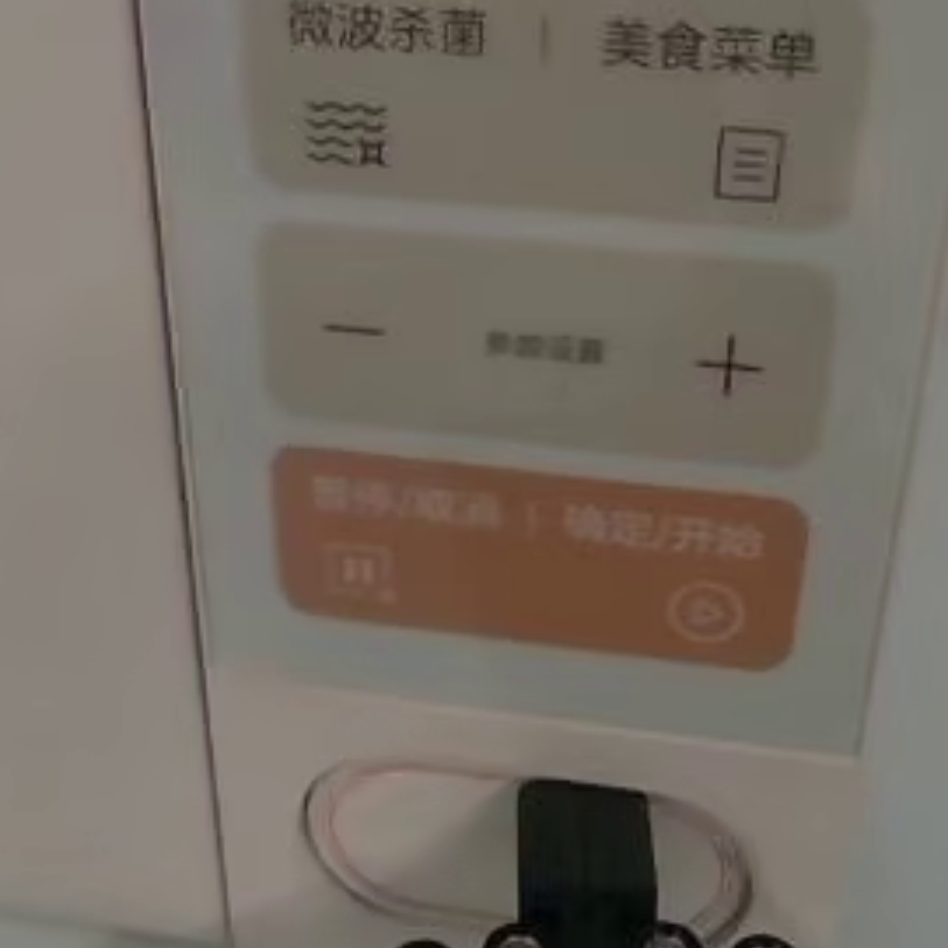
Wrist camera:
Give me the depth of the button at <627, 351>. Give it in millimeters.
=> Close to 139 millimeters.
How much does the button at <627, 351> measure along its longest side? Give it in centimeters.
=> Around 5.7 centimeters, longest side.
